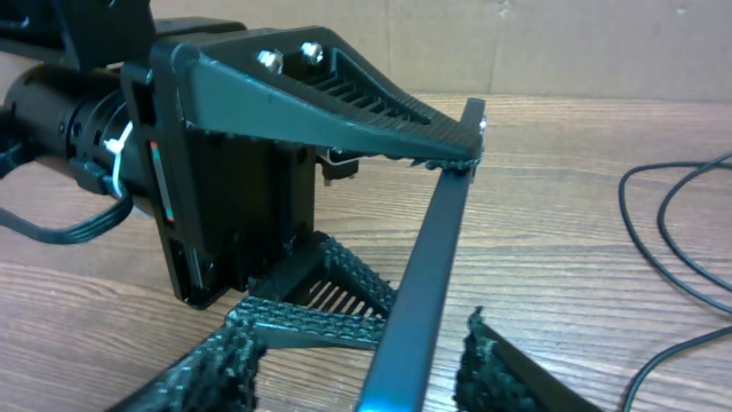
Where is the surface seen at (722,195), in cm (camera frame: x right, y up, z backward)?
(36.9, 0.9, -37.7)

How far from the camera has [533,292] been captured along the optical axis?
329mm

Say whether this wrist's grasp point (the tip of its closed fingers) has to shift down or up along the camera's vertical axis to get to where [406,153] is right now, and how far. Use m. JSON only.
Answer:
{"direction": "up", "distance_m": 0.048}

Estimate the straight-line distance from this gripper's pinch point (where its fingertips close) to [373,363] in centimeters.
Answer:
4.4

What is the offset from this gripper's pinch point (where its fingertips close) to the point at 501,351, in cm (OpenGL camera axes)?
(2.8, 0.5, 2.1)

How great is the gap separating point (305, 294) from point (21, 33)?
144mm

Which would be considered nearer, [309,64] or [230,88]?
[230,88]

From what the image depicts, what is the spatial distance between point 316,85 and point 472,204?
31.7cm

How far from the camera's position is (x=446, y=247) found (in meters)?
0.073

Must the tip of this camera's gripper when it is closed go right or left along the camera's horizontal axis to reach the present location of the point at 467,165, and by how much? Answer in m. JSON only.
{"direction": "right", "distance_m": 0.027}

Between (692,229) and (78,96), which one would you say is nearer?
(78,96)

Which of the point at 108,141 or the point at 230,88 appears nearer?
the point at 230,88

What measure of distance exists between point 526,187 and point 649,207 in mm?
119

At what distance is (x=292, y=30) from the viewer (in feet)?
0.393

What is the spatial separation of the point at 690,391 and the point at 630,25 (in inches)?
15.82

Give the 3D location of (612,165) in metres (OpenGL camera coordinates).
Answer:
(0.286, 0.045, -0.421)

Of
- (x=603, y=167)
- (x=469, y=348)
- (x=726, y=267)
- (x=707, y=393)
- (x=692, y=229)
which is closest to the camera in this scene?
(x=469, y=348)

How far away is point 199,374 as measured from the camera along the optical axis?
0.065 m

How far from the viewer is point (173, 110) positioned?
0.332 ft

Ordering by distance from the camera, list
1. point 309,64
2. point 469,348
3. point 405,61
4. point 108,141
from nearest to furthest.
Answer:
point 469,348
point 309,64
point 108,141
point 405,61

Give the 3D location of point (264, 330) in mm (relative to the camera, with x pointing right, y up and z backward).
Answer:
(-38, -49, -143)

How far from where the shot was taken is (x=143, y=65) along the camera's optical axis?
0.105m

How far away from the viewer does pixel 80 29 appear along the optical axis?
0.427 ft

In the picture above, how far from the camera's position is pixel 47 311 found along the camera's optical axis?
367 mm

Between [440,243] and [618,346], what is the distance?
0.999 feet

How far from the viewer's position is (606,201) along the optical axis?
387mm

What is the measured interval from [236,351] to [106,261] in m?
0.412
